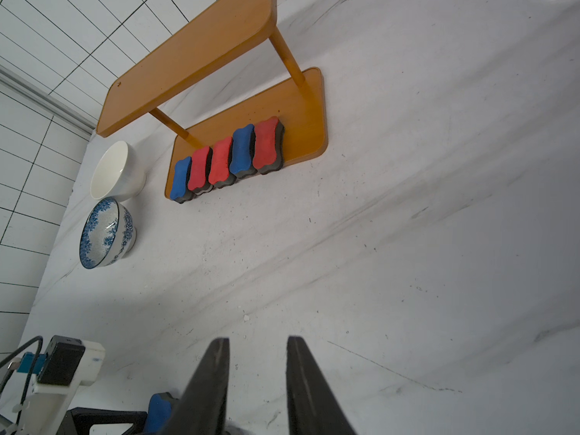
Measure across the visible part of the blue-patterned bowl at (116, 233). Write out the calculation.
Physical size ≈ 12.5 cm
Opposite edges: (80, 259), (128, 211)
Apparent size = √((128 - 80)² + (259 - 211)²) = 68 px
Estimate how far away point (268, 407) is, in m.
0.254
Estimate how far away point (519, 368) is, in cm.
17.5
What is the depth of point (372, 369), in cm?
21.9
